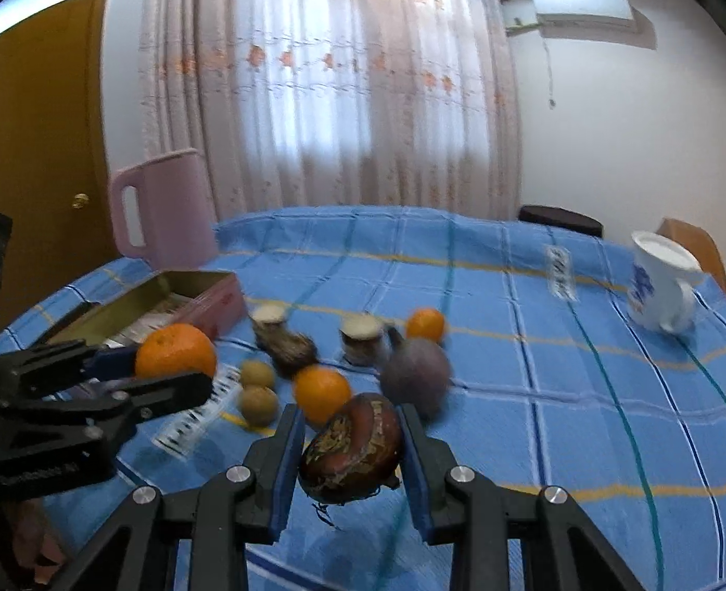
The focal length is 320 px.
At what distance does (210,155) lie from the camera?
1.001 meters

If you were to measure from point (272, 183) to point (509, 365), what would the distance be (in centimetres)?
114.2

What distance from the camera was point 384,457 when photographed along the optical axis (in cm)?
8.6

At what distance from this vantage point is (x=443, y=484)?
6.7cm

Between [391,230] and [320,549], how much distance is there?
42.5cm

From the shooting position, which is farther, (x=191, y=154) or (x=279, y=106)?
(x=279, y=106)

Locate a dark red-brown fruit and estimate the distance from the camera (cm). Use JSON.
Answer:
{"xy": [351, 448], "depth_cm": 8.9}

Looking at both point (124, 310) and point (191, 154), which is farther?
point (191, 154)

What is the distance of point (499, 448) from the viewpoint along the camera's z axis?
0.538ft

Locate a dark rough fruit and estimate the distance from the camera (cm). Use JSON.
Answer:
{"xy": [291, 352], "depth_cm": 23.6}

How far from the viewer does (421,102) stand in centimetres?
148.1

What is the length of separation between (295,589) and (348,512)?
0.165 feet

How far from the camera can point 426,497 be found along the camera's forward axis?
6.4 cm

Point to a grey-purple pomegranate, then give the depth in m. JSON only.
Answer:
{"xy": [416, 375], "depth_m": 0.182}

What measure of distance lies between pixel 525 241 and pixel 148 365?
443 millimetres

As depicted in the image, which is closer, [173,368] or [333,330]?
[173,368]

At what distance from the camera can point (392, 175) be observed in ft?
4.820

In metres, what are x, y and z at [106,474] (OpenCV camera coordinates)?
(-0.085, 0.057, 0.067)

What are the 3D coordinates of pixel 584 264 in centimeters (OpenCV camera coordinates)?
(30.5, -5.1, 36.4)

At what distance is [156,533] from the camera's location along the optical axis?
44 millimetres
